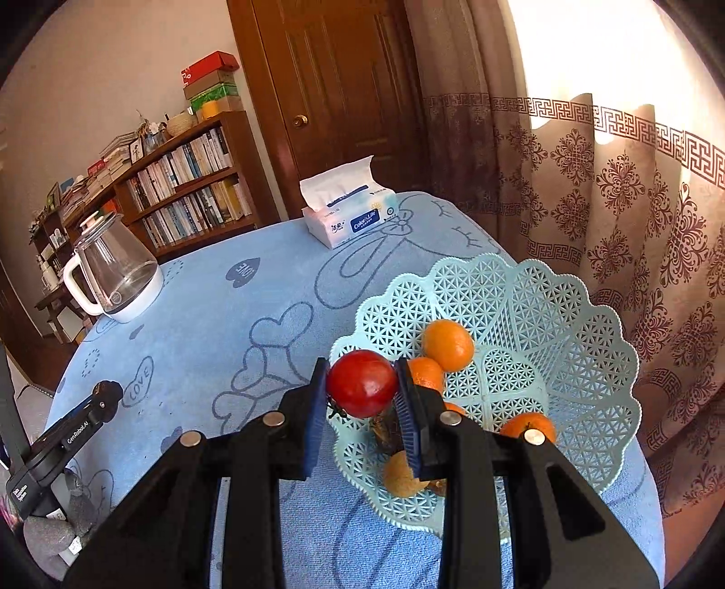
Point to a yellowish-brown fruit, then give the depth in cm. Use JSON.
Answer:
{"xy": [401, 476], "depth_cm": 11.8}

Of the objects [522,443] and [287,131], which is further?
[287,131]

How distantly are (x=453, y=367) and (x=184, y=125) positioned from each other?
4.594 ft

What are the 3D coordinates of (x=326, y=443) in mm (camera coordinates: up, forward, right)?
(-109, 187, -25)

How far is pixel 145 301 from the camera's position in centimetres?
40.0

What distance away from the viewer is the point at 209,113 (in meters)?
0.874

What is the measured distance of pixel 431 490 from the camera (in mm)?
128

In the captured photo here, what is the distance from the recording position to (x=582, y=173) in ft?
1.557

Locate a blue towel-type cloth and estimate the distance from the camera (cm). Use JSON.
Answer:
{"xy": [236, 326], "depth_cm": 30.9}

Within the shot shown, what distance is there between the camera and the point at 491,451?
0.215 ft

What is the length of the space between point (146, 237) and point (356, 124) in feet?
4.417

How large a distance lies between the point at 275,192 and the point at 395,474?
1454mm

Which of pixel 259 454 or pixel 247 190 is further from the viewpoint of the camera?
pixel 247 190

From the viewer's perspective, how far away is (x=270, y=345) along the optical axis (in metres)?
0.276

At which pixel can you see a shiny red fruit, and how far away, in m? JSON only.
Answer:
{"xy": [361, 383], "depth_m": 0.104}

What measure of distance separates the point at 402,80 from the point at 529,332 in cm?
130.1

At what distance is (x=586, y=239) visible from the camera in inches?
16.90

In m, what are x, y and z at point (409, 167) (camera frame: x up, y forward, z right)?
(0.634, 1.251, 0.246)

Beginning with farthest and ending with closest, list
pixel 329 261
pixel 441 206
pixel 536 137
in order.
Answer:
pixel 536 137 → pixel 441 206 → pixel 329 261

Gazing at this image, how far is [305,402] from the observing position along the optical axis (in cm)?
8.6
